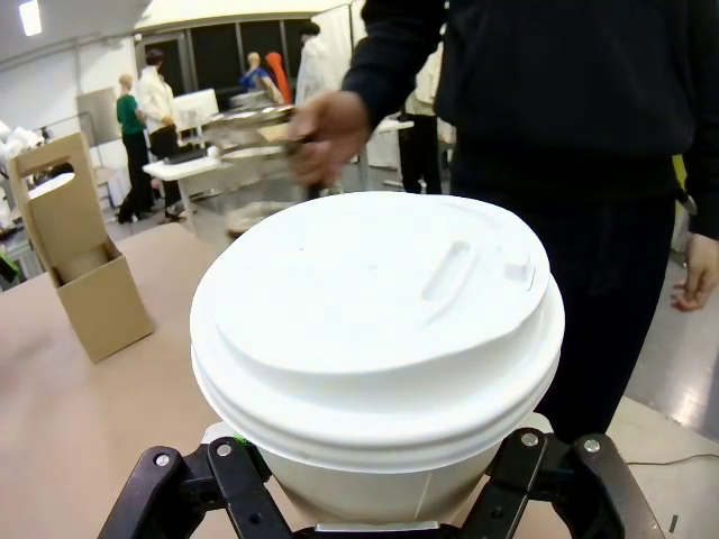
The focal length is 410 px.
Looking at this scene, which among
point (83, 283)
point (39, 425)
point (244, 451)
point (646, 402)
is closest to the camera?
point (244, 451)

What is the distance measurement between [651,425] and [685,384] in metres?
0.356

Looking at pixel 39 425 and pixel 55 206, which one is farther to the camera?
pixel 55 206

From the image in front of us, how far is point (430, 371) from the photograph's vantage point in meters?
0.065

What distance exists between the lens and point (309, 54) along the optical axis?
3133 mm

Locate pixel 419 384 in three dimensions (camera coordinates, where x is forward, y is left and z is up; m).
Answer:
(0.066, -0.010, -0.017)

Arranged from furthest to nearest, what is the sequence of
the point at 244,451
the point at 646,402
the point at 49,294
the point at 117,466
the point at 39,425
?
the point at 646,402 → the point at 49,294 → the point at 39,425 → the point at 117,466 → the point at 244,451

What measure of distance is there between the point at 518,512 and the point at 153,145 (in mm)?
4432

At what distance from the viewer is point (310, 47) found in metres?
3.127

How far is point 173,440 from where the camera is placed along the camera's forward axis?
0.862ft

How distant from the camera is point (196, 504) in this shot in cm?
9.1

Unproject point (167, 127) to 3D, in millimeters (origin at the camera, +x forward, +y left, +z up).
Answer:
(3616, 1922, 1536)

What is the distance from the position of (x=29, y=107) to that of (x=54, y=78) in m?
0.522

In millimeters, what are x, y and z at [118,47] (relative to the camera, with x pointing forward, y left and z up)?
(4445, 3435, 3320)

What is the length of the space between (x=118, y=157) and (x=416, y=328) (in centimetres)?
623.8

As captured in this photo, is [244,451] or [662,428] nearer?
[244,451]

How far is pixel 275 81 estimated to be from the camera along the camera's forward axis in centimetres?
499.5

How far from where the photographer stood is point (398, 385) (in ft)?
0.214

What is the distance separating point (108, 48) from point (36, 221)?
605.2 centimetres

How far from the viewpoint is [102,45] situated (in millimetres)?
4269

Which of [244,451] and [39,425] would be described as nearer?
[244,451]

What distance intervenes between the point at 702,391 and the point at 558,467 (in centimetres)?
174.0

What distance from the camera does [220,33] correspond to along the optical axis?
5.152 meters
